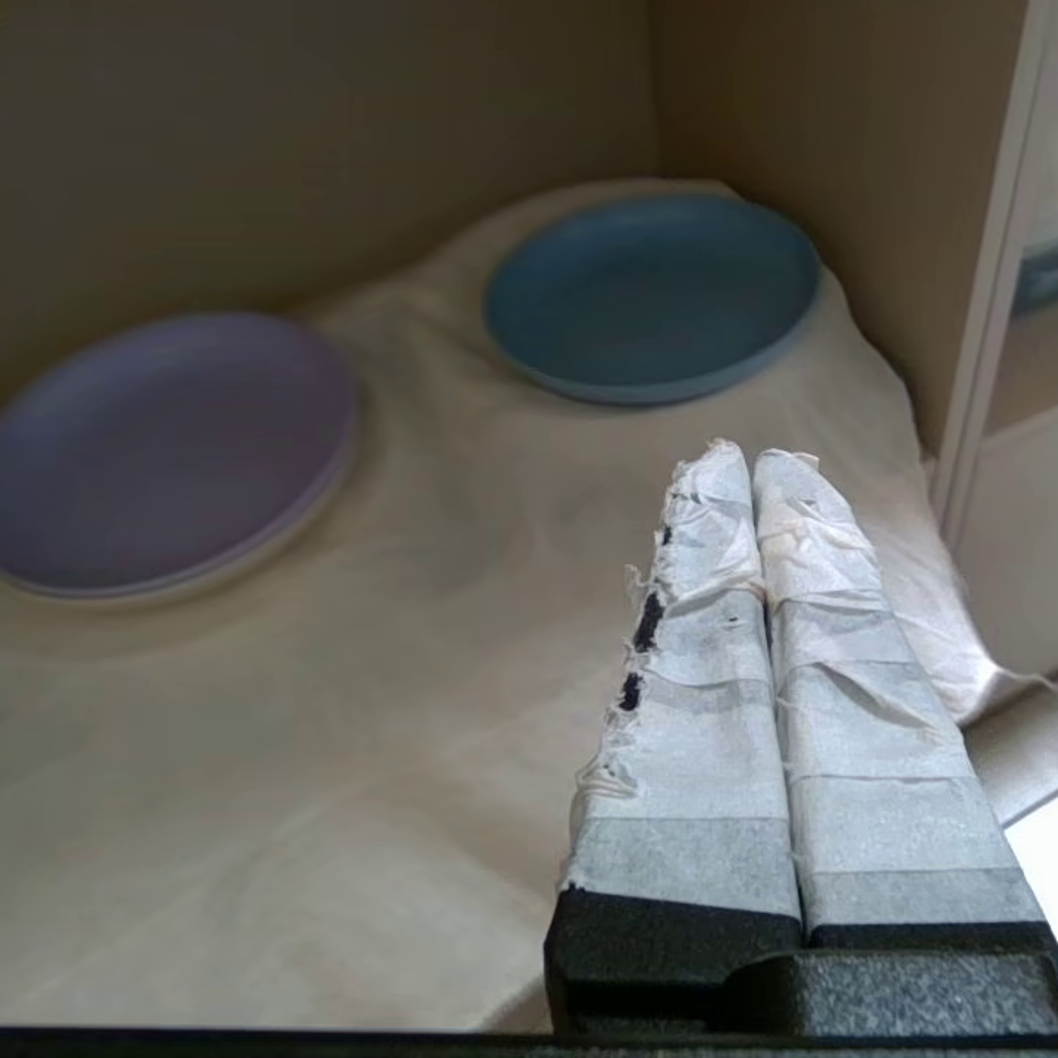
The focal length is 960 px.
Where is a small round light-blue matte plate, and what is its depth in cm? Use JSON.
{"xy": [651, 294], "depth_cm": 56.6}
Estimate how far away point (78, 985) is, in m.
0.36
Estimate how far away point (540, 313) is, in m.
0.55
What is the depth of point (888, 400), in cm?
52.3
